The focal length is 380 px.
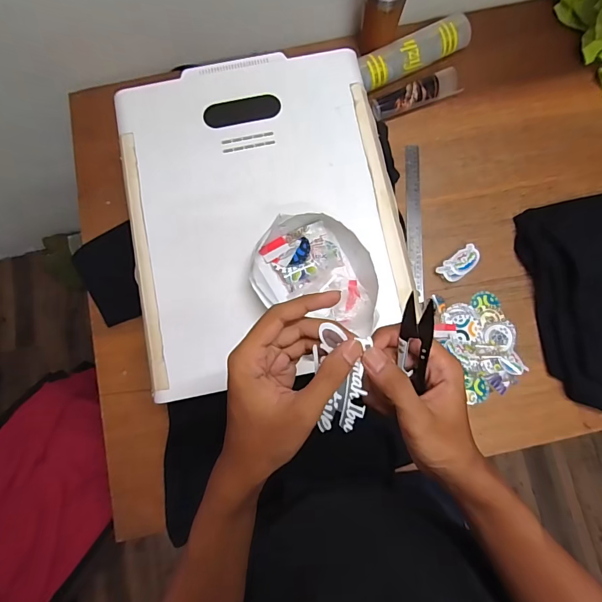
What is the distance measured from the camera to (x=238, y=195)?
1.910 feet

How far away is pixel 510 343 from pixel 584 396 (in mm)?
151

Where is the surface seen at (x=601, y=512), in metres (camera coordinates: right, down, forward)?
(1.090, 0.767, 1.385)

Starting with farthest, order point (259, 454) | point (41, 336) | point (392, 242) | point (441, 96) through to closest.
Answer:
point (41, 336) > point (441, 96) > point (392, 242) > point (259, 454)

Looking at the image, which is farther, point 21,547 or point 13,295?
point 13,295

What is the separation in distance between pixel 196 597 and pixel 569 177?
90.4cm

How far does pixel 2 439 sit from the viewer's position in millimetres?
818

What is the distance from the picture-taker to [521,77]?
798mm

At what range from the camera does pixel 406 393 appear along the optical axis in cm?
27.6

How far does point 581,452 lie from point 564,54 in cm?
133.5

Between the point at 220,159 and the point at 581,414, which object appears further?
the point at 581,414

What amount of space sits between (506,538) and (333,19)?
1218 mm

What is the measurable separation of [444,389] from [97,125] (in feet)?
2.84

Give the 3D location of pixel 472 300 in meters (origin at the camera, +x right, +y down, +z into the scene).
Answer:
(0.324, -0.002, 0.720)

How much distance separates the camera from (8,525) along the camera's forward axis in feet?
2.59

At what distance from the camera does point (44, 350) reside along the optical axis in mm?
1524

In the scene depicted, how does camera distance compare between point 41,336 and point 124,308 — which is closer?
point 124,308

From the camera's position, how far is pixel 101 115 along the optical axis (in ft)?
2.66

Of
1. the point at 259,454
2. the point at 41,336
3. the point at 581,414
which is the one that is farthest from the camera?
the point at 41,336

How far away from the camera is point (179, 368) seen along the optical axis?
0.55 metres

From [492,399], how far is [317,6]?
1083mm

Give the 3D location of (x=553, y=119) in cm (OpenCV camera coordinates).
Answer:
(51.7, -37.1, 78.0)

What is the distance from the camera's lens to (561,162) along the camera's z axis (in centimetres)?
76.2
